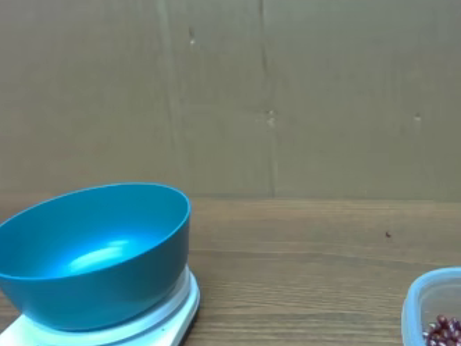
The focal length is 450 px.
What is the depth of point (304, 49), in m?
0.57
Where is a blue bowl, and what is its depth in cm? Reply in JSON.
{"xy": [85, 257], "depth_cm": 43.5}
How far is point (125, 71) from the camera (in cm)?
63.4
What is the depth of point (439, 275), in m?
0.32
